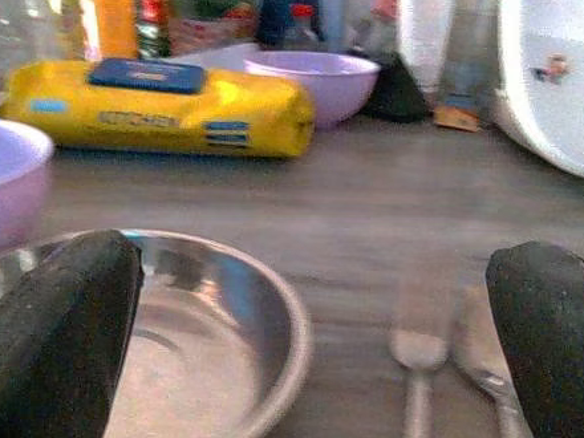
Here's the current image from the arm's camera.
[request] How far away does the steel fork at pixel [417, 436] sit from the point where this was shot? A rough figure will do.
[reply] I'd say 188 mm.
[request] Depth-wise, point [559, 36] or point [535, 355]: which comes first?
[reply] That's point [535, 355].
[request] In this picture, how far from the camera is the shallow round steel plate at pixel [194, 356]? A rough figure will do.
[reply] Its depth is about 205 mm.
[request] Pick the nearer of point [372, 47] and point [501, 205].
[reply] point [501, 205]
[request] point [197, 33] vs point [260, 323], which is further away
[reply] Point [197, 33] is deeper.
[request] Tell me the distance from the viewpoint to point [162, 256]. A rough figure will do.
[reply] The camera is 245 mm from point [162, 256].
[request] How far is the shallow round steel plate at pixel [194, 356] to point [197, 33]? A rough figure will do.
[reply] About 465 mm apart.
